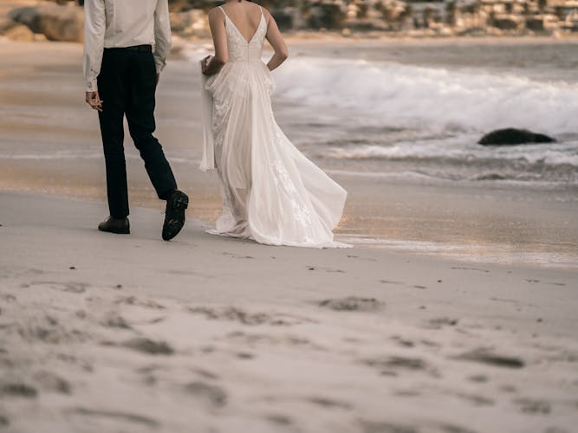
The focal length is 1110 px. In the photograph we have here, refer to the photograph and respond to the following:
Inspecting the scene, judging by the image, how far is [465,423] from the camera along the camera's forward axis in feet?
10.3

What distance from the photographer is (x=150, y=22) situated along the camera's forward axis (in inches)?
239

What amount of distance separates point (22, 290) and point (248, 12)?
2.65 metres

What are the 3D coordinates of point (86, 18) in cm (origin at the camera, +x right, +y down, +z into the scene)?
(-107, -105, 587)

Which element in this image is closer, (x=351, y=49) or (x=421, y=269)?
(x=421, y=269)

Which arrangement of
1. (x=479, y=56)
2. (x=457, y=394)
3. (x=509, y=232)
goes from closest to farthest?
(x=457, y=394)
(x=509, y=232)
(x=479, y=56)

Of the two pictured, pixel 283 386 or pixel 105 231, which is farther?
pixel 105 231

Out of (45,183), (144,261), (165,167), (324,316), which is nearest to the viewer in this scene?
(324,316)

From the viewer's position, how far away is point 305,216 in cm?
657

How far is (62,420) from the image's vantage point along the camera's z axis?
9.92 feet

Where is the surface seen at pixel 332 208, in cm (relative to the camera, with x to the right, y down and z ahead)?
(27, -5, 686)

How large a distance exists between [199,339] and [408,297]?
1.17 metres

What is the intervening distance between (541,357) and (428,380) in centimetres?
53

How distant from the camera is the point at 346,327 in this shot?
405cm

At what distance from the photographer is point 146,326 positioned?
154 inches

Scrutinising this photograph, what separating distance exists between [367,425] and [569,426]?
0.58 meters

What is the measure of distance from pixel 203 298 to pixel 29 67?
24.5 m

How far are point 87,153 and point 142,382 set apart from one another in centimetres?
802

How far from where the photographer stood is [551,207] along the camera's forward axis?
903 cm

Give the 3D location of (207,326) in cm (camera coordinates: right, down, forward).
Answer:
(-29, 39, 398)

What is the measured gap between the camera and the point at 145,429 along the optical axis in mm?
2994

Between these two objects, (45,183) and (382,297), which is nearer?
(382,297)

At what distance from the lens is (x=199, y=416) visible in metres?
3.09
